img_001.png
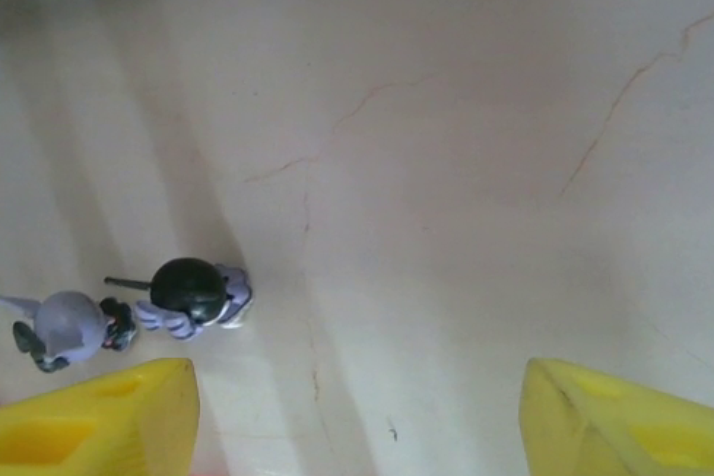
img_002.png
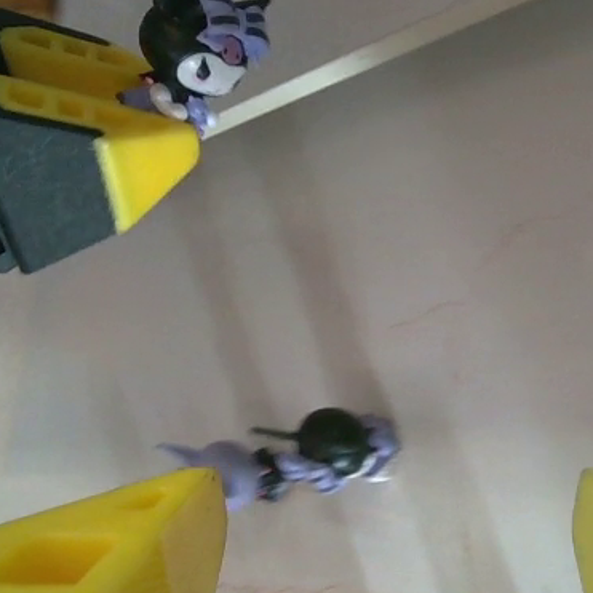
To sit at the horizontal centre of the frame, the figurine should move right.
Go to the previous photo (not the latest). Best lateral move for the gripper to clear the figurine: right.
